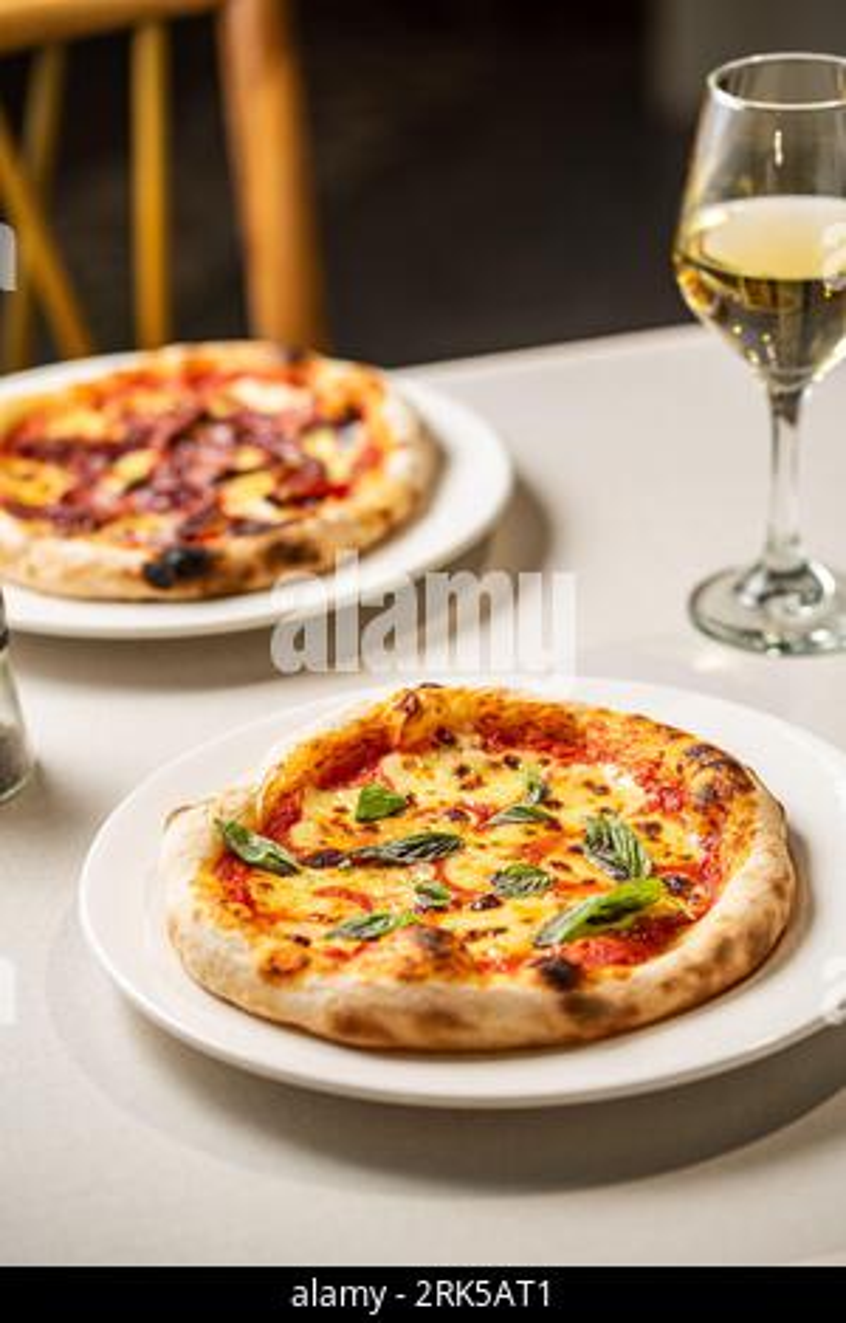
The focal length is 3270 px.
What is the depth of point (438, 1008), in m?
1.227
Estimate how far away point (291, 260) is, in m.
2.294
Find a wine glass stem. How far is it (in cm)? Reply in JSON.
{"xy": [785, 486], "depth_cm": 160.1}
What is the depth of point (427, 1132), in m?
1.238
